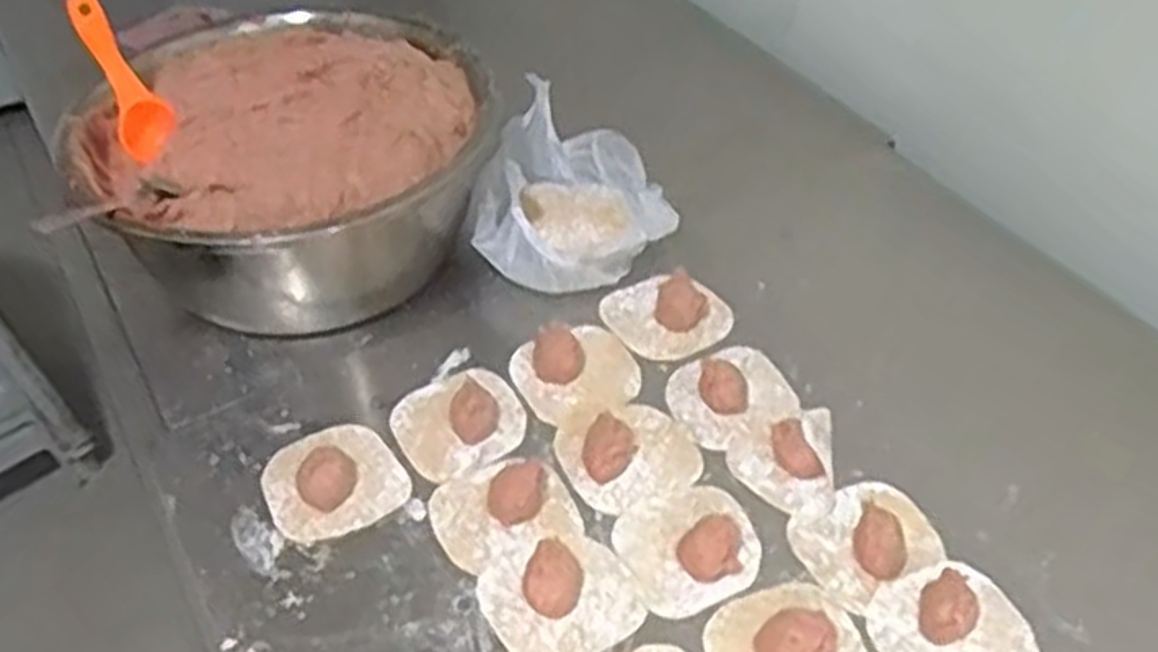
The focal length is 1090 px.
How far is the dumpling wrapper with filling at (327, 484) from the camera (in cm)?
63.9
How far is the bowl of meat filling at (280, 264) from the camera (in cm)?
77.4
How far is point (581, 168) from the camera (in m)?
0.749
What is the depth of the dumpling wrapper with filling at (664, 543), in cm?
60.1
